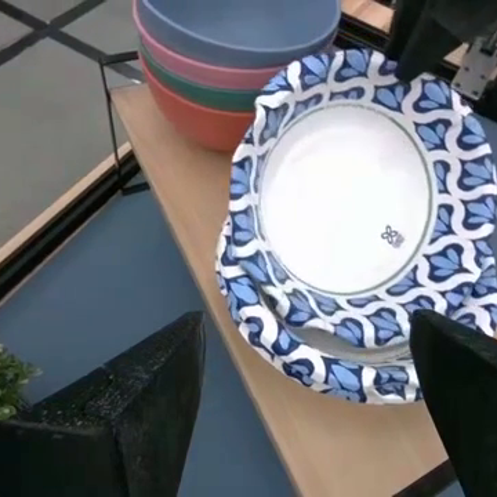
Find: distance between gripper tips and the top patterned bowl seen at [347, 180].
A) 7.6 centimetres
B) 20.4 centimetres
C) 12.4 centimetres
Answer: B
